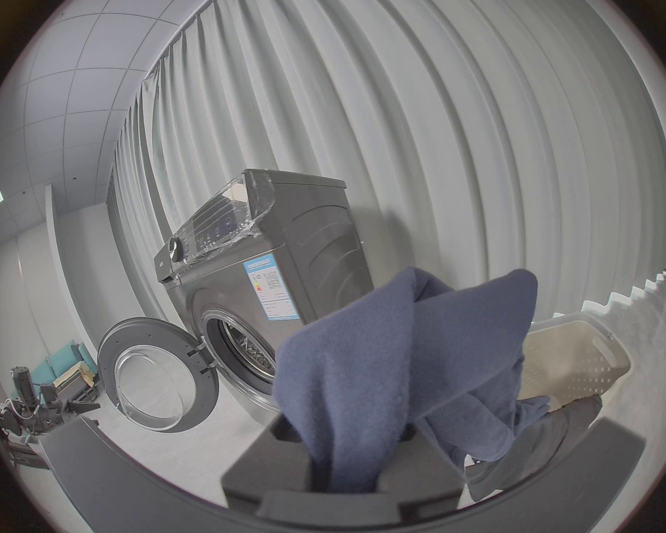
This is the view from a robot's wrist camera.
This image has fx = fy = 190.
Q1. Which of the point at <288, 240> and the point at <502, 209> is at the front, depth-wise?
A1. the point at <288, 240>

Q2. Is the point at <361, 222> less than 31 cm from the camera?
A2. nope

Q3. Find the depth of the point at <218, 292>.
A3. 37.2 cm

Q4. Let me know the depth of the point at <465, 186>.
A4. 54.2 cm

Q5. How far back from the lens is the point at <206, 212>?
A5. 29.7 cm

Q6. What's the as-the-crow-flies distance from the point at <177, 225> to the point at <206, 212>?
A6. 131.8 cm

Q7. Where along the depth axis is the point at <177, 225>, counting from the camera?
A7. 118.1 cm

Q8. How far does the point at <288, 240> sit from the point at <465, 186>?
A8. 63.2 cm

